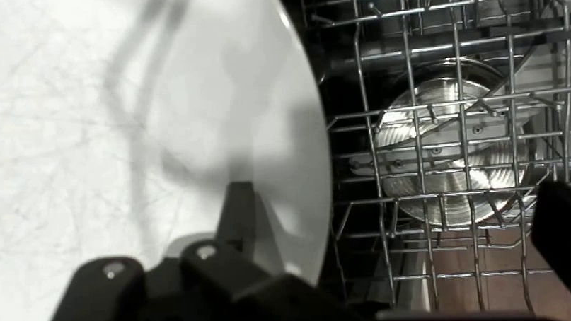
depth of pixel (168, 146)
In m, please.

I'd estimate 0.167 meters.

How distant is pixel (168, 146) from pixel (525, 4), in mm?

Best guess: 369 millimeters.

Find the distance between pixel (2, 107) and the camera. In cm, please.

It's 17.6 centimeters away.

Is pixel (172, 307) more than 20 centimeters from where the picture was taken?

No.

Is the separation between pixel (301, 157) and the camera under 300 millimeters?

Yes.

